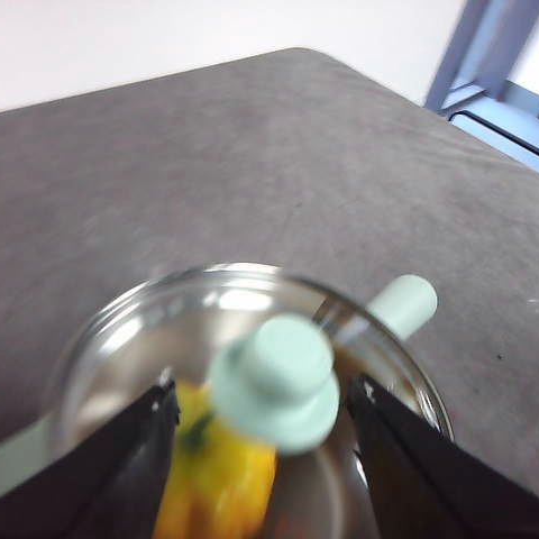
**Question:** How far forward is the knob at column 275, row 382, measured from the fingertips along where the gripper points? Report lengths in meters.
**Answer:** 0.041m.

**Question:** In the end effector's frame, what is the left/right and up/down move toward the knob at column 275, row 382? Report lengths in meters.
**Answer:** 0.002m right / 0.023m down.

